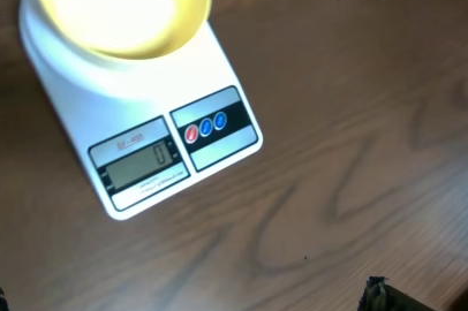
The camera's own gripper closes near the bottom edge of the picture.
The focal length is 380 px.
the pale yellow bowl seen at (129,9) gripper-relative location:
left 43 millimeters / up 58 millimeters / forward 243 millimeters
distance, fingertips to the white scale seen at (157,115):
223 millimeters
